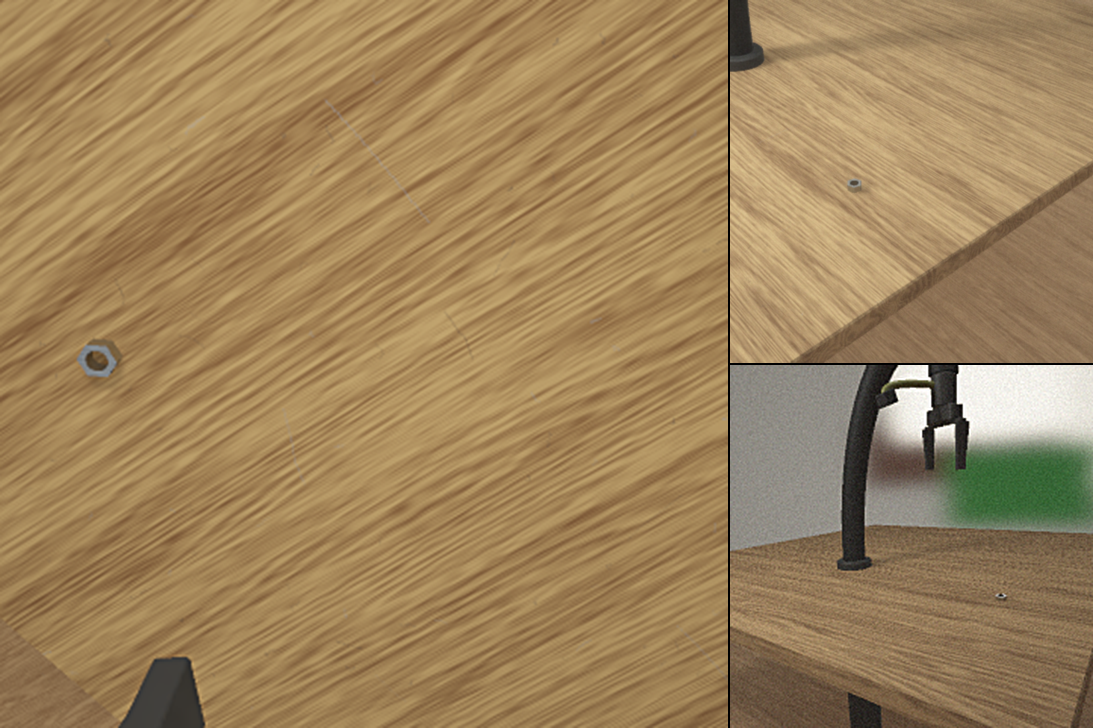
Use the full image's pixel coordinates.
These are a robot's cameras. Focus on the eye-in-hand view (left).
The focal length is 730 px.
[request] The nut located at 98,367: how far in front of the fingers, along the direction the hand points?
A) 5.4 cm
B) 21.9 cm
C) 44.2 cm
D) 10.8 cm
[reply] B)
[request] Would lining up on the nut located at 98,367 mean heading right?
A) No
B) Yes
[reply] A)
